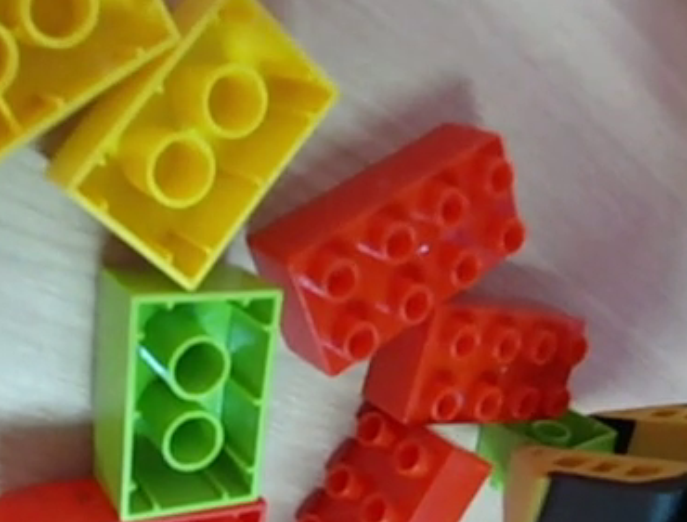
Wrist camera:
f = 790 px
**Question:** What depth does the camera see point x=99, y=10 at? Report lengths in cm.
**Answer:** Roughly 12.3 centimeters from the viewpoint.

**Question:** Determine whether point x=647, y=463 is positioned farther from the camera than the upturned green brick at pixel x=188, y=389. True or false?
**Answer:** true

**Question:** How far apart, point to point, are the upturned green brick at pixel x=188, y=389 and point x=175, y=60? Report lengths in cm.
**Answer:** approx 6.3 centimeters

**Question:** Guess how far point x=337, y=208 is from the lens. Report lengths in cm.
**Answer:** Roughly 17.3 centimeters from the viewpoint.

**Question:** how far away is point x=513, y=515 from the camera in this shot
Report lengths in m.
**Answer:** Close to 0.199 meters.

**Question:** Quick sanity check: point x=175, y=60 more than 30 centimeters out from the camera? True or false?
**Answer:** false

